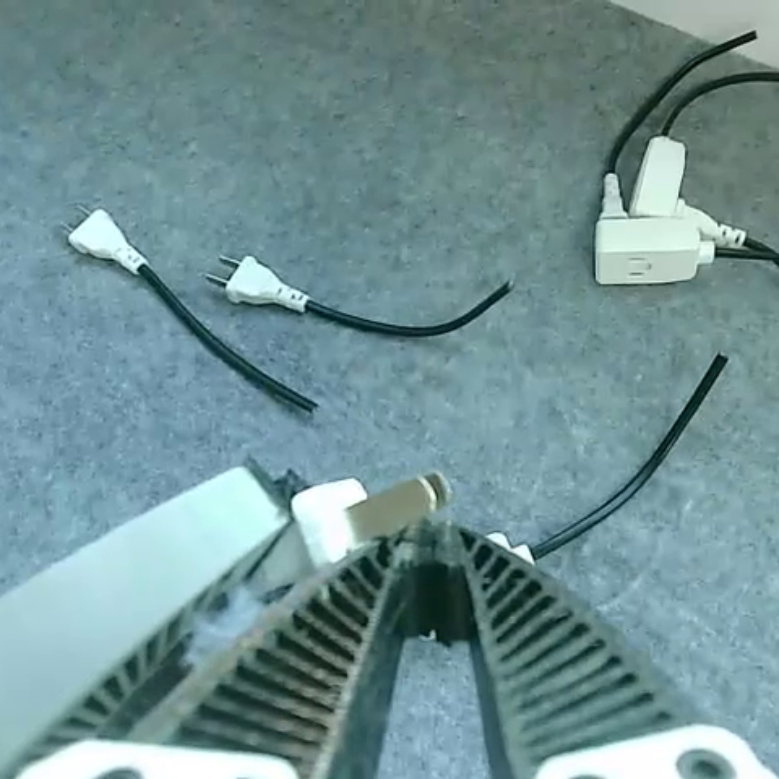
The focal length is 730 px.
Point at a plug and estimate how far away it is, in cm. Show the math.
Position in the image: (252, 283)
Opposite edges: (247, 303), (270, 271)
Size in pixels = √((270 − 247)² + (303 − 271)²) = 39 px
Physical size ≈ 2.0 cm
Depth = focal length × physical size / size in pixels = 730 × 2.0 / 39 = 37.4 cm
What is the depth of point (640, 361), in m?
0.356
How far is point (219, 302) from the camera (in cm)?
37.6
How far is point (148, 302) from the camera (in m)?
0.377
